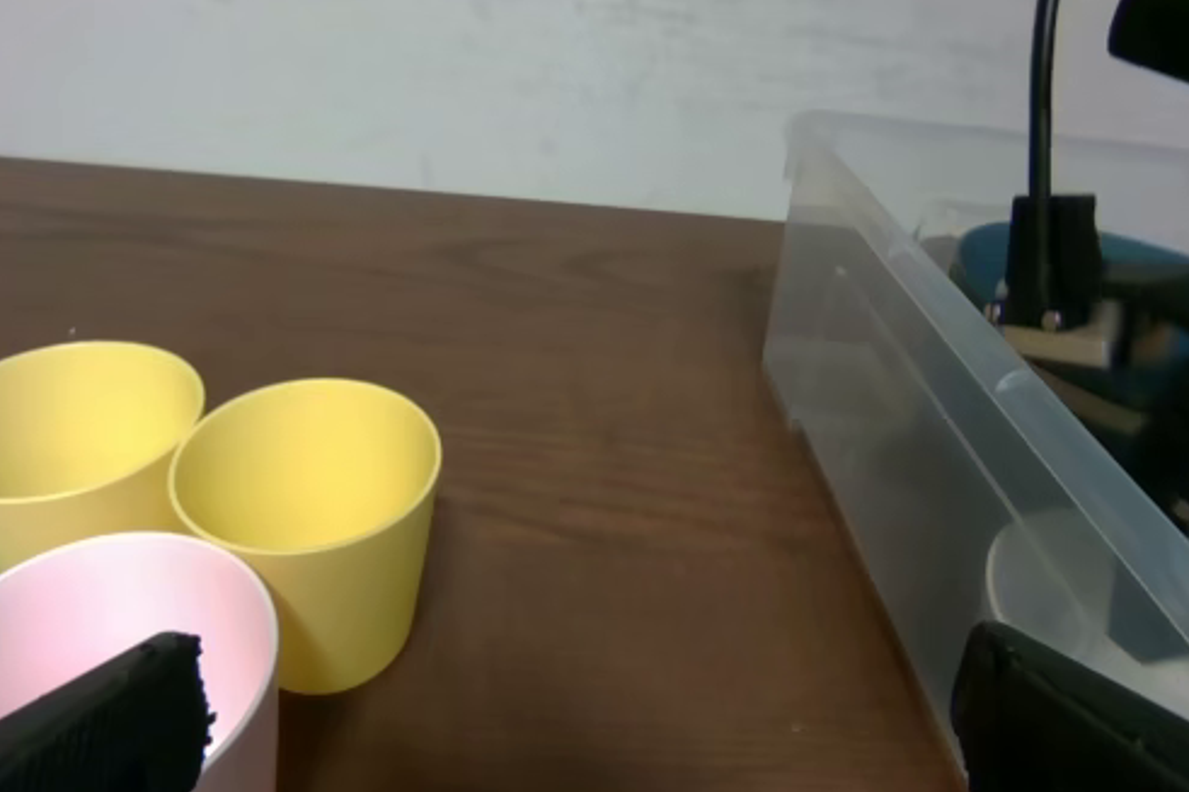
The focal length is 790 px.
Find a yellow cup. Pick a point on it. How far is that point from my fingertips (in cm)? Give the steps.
Where the fingertips would meet: at (557, 670), depth ≈ 9.5 cm
Yellow cup: at (308, 463), depth ≈ 27.4 cm
Forward = object depth − fingertip depth = 27.4 − 9.5 = 17.9 cm
Right of the fingertips ≈ -8.9 cm
Down from the fingertips ≈ -0.9 cm
Total distance = √(forward² + right² + down²) = √(17.9² + (-8.9)² + (-0.9)²) = 20.0 cm
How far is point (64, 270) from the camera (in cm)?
45.9
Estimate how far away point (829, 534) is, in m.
0.351
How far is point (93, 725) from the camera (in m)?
0.074
